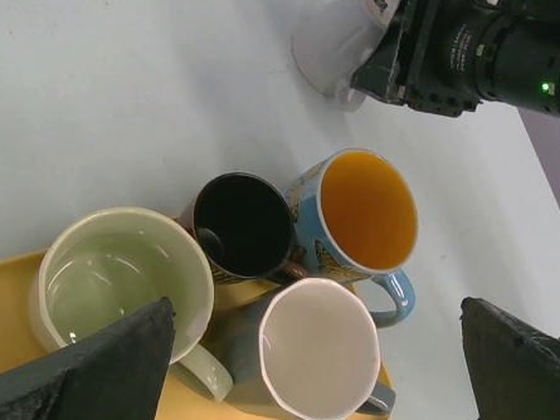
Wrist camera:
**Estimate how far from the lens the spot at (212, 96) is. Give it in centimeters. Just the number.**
42.5

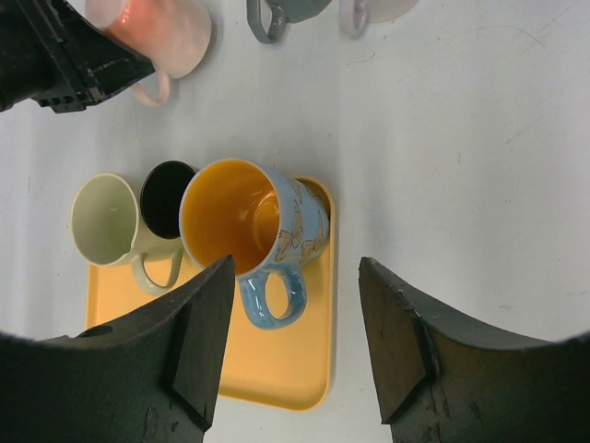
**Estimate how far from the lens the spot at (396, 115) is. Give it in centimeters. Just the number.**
33.0

